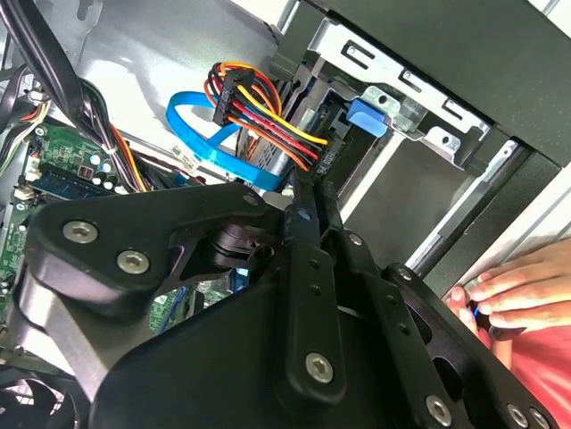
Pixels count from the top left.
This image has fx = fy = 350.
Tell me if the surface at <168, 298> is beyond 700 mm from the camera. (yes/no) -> no
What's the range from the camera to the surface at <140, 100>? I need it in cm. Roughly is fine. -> roughly 28 cm
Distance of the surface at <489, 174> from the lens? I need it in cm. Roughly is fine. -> roughly 15 cm
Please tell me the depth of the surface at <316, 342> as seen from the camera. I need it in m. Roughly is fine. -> roughly 0.07 m
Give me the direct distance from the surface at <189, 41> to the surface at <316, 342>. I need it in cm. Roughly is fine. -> roughly 26 cm
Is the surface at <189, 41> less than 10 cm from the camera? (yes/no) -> no
